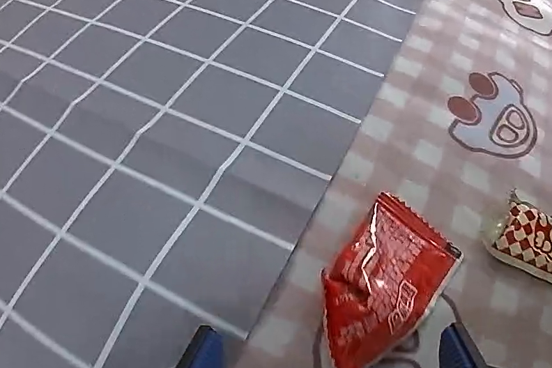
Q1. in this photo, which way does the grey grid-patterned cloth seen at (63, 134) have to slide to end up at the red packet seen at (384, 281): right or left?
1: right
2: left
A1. 1

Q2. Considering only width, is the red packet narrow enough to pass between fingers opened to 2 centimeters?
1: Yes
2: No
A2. 2

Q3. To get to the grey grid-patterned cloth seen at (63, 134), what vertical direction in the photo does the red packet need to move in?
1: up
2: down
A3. 1

